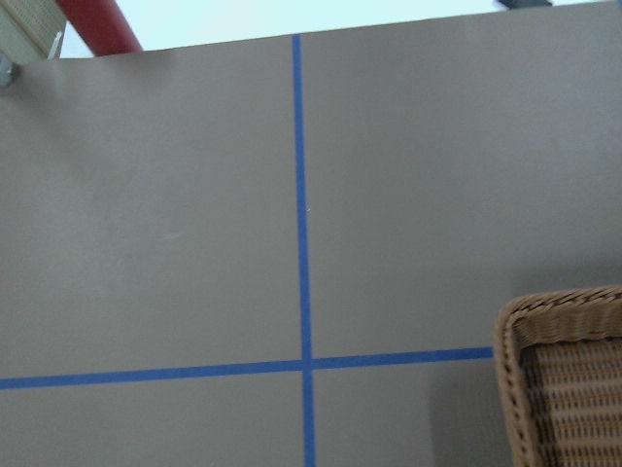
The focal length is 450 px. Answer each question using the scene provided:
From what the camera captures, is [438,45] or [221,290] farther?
[438,45]

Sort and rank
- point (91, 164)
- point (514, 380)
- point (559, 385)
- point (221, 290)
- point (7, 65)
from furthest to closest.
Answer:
point (7, 65)
point (91, 164)
point (221, 290)
point (559, 385)
point (514, 380)

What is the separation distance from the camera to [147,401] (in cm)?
39.2

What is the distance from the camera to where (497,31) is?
1.851 ft

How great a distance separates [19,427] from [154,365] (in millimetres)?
113

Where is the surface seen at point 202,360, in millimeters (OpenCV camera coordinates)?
(-100, 115, 416)

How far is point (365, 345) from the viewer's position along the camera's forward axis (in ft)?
1.455

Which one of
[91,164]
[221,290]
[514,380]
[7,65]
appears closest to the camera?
[514,380]

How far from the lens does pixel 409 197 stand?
20.06 inches

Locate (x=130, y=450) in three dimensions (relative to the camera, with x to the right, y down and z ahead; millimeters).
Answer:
(-149, 178, 372)

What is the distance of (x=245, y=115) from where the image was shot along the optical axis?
564 mm

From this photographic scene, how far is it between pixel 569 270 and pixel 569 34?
0.306 metres

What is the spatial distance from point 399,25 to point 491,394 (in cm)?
44.9

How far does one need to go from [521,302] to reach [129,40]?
56.4 centimetres

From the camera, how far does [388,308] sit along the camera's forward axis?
0.467 meters

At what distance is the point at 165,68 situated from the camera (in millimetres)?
579

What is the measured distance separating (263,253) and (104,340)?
0.172 meters

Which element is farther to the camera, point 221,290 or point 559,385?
point 221,290

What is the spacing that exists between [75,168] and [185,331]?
0.224m

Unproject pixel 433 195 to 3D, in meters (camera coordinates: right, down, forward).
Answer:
(0.138, -0.045, 0.506)

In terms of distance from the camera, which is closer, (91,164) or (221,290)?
(221,290)

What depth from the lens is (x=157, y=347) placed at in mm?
416

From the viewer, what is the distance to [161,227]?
18.68 inches
